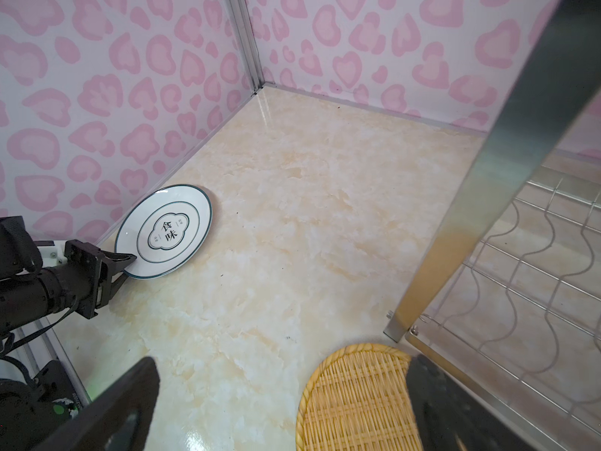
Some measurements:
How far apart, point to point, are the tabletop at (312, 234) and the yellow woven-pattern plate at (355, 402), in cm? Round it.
Roughly 23 centimetres in a straight line.

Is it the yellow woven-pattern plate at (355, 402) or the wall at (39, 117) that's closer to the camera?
The yellow woven-pattern plate is closer.

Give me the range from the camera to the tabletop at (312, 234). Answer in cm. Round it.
It's 44 centimetres away.

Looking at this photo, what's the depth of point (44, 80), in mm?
398 millimetres.

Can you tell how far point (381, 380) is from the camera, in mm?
Around 308 millimetres.

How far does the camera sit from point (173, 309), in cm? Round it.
Maybe 40 centimetres.

